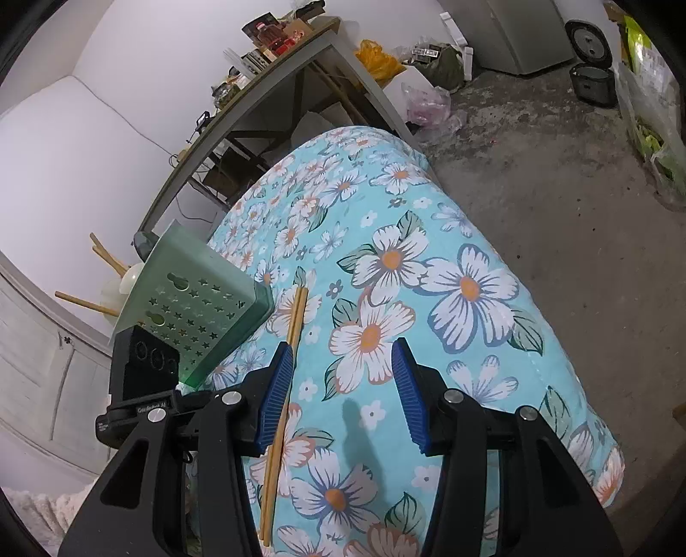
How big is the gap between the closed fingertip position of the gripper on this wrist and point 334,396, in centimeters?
5.4

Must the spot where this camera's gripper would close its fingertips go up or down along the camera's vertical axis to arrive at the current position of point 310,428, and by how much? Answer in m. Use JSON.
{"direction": "down", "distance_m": 0.065}

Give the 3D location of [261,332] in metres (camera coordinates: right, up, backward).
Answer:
(-0.081, -0.051, -0.262)

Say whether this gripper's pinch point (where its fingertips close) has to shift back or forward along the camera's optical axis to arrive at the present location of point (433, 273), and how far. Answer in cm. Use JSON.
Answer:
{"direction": "forward", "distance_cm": 4.0}

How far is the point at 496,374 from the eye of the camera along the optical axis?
0.374ft

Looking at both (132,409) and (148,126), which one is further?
(148,126)

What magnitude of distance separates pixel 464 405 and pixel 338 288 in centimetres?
16.2

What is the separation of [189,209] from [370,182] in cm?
206.2

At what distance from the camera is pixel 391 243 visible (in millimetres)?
208

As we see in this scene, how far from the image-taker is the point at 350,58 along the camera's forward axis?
53.3cm

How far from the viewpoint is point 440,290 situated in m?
0.16

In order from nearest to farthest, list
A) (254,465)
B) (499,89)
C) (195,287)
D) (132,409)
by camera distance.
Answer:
(132,409) → (254,465) → (195,287) → (499,89)

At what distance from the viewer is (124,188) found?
4.572 feet

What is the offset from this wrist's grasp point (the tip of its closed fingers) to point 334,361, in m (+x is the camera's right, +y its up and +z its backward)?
(-0.005, -0.020, -0.054)

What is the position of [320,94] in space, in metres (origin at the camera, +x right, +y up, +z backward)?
(-0.125, 1.222, -1.389)

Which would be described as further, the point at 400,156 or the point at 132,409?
the point at 400,156

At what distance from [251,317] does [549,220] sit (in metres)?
0.82

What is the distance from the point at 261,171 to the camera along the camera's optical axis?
1860 millimetres

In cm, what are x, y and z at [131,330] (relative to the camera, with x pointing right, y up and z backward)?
(-19.8, -4.5, -19.2)

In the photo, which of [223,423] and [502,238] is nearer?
[223,423]

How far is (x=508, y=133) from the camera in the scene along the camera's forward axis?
842mm

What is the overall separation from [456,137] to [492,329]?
49.83 inches

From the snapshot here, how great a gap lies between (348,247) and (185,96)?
2294 millimetres

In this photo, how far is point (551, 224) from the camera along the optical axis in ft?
1.91

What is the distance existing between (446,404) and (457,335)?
7.4 centimetres

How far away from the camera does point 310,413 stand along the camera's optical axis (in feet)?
0.56

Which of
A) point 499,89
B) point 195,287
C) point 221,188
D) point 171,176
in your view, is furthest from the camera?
point 221,188
